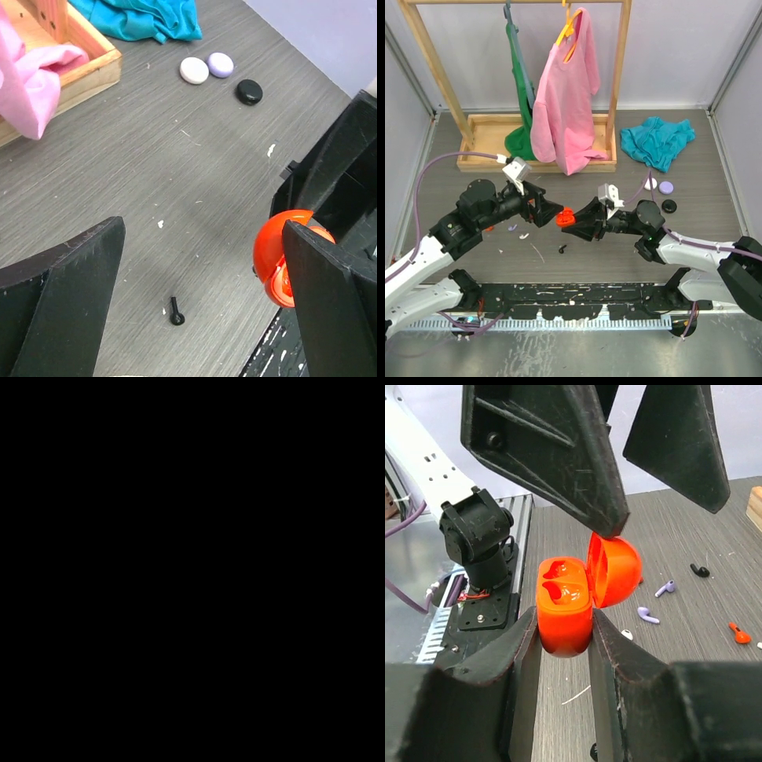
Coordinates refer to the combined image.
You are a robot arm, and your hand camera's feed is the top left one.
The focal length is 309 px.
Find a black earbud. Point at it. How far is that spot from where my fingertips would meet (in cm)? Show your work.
Where the fingertips would meet: pixel (201, 224), depth ≈ 14.9 cm
Black earbud: pixel (177, 311), depth ≈ 35.2 cm
Ahead = object depth − fingertip depth = 35.2 − 14.9 = 20.3 cm
Right of the fingertips ≈ -3.1 cm
Down from the fingertips ≈ 12.2 cm
Distance = √(ahead² + right² + down²) = √(20.3² + (-3.1)² + 12.2²) = 23.9 cm
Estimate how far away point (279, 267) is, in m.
0.154
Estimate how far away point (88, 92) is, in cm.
42.8
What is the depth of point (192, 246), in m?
0.402
